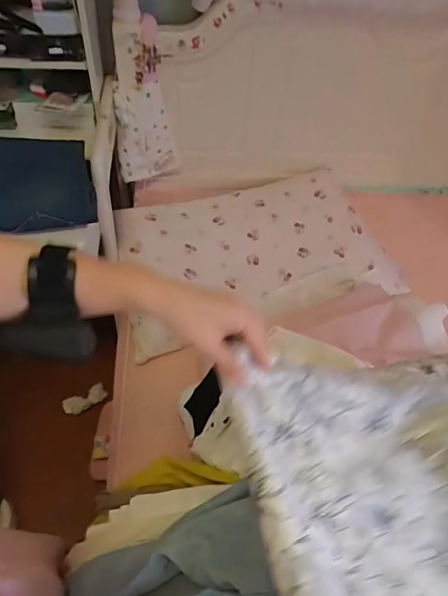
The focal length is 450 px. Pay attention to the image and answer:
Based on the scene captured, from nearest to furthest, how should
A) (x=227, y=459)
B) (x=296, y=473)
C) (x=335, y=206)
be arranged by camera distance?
1. (x=296, y=473)
2. (x=227, y=459)
3. (x=335, y=206)

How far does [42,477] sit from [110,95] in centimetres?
102.5

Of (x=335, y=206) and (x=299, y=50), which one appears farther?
(x=335, y=206)

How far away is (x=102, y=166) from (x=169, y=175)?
0.289 meters

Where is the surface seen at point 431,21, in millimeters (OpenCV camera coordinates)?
(462, -616, 999)

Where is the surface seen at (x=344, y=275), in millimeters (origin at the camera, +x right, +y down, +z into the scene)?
(292, -56, 1084)

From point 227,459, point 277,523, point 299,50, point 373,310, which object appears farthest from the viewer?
point 299,50

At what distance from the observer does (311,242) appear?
1138mm

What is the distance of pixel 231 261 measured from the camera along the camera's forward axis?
3.576 ft

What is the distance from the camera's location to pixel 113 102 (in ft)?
3.646

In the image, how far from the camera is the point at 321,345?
0.855 metres

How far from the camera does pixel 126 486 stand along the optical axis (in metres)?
0.796

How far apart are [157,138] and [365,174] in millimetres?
602

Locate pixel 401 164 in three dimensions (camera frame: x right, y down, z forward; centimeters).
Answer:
(50.8, -38.3, 127.9)

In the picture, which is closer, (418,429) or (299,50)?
(418,429)

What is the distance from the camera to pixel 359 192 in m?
1.323

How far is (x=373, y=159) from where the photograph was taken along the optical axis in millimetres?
1268

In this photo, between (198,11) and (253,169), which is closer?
(198,11)

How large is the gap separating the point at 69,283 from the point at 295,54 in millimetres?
947

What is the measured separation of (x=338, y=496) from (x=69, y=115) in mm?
1019

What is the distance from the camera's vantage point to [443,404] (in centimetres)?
52.8

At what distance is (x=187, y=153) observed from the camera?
1239mm

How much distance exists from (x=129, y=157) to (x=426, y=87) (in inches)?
30.61
